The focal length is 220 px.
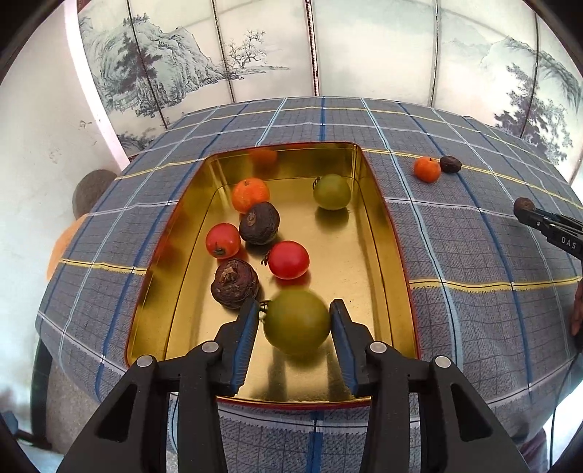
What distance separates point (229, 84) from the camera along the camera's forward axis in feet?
2.92

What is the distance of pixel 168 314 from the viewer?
6.31 inches

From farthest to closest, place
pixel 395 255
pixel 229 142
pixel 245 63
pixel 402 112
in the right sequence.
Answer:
pixel 245 63 > pixel 402 112 > pixel 229 142 > pixel 395 255

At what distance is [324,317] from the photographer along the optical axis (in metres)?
0.10

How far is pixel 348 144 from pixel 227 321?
0.21m

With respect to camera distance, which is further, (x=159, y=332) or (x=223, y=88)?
(x=223, y=88)

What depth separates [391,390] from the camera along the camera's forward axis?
2.11 inches

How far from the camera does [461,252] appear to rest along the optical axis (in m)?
0.18

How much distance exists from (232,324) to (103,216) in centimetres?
37.5

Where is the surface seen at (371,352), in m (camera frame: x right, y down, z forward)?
(0.029, 0.039, 0.073)

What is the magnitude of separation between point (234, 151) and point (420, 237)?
0.717ft

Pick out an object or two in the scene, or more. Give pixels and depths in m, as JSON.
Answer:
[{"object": "blurred green fruit", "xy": [297, 322], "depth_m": 0.100}, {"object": "gold-lined red tin", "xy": [379, 204], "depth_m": 0.167}]

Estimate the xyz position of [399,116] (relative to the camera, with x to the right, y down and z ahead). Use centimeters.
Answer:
(23.4, -28.4, 39.1)

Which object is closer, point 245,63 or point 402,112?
point 402,112

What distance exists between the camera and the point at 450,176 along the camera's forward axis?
251 mm

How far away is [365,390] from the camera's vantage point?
62 mm

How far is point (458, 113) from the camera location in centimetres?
63.0

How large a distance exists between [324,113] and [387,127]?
138 mm
